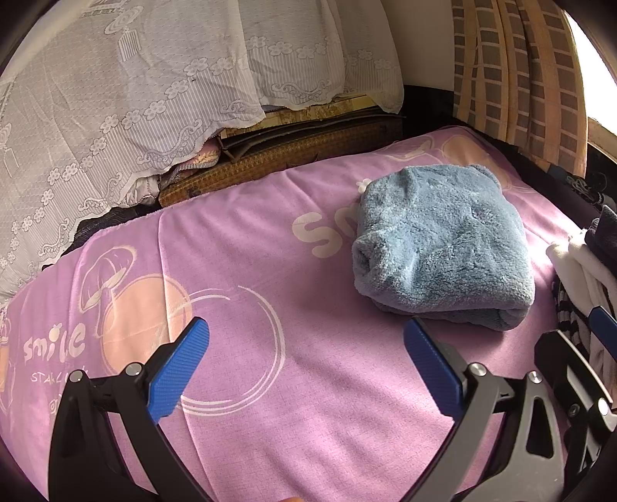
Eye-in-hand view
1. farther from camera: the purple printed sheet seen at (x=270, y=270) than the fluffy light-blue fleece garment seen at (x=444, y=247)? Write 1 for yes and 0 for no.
1
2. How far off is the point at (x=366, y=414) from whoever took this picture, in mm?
147 mm.
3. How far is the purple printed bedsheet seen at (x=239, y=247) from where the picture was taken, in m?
Approximately 0.292 m.
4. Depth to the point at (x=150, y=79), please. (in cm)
It's roughly 30.9 cm from the lens.
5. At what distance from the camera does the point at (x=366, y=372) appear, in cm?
The camera is 17.2 cm from the point at (x=366, y=372).
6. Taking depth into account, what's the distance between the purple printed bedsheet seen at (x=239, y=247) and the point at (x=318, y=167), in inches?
approx 7.7 in
